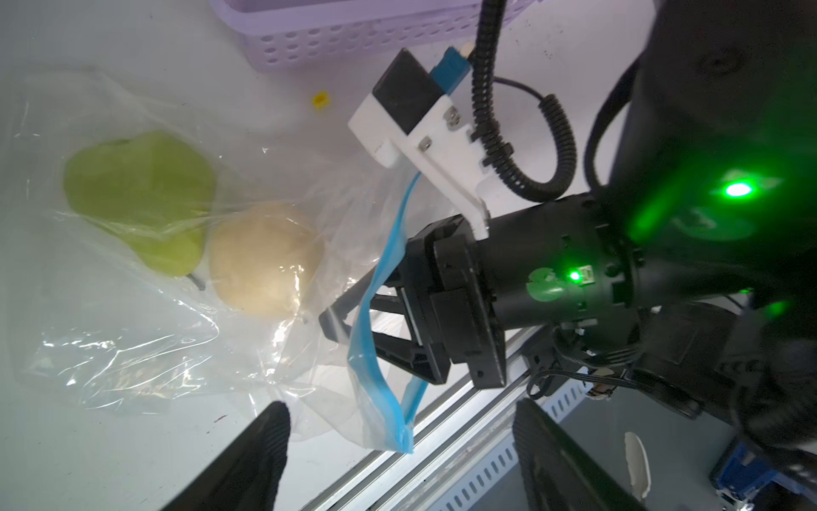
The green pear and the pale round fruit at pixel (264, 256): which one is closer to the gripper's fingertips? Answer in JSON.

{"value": "pale round fruit"}

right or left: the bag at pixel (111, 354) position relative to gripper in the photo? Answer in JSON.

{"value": "left"}

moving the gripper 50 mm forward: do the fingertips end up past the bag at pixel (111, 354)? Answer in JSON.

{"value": false}

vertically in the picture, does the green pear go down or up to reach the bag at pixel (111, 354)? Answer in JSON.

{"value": "down"}

